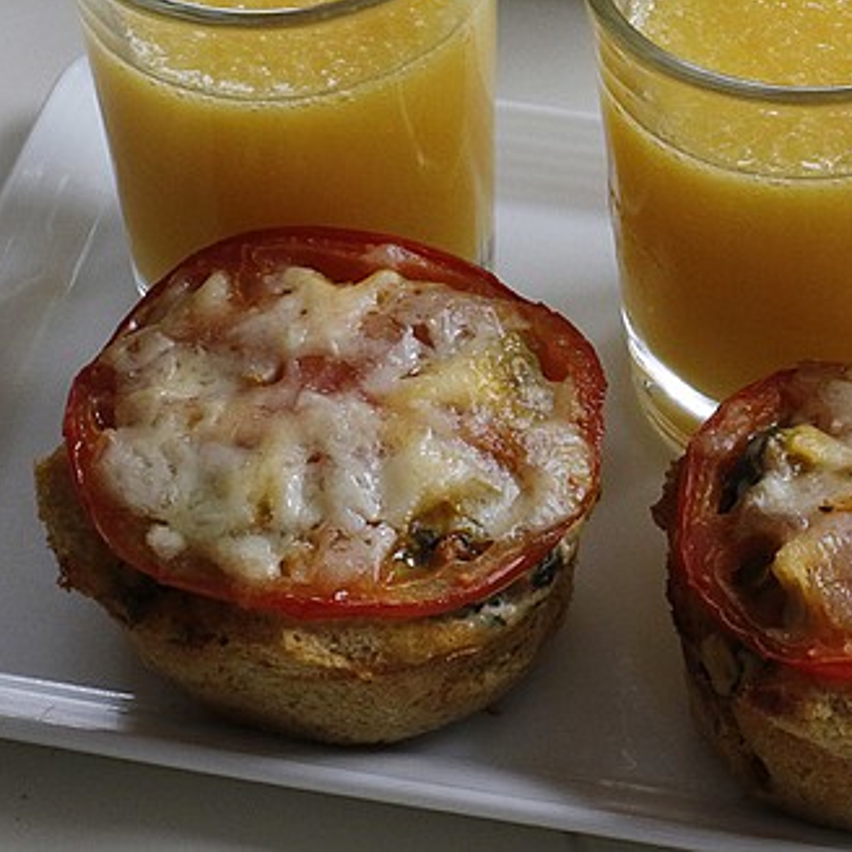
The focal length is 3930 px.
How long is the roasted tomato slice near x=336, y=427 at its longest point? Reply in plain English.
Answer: I'd say 2.7 inches.
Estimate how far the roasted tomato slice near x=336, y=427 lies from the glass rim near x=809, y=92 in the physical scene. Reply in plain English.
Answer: I get 3.0 inches.
